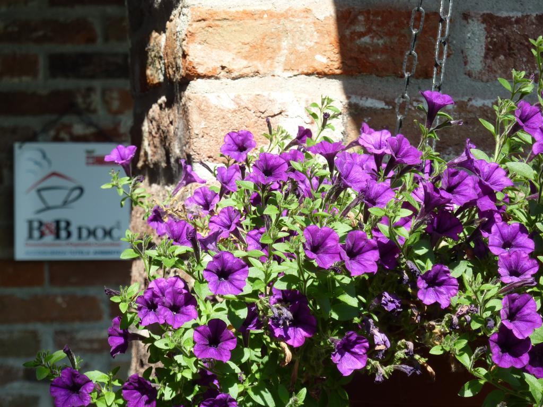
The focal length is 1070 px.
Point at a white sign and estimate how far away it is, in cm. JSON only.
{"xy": [67, 202], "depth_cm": 233.0}
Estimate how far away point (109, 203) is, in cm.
233.4
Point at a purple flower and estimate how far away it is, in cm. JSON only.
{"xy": [291, 317], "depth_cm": 89.8}
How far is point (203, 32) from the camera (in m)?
1.155
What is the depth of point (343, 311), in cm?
93.2
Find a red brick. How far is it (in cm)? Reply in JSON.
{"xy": [303, 42], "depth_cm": 117.1}
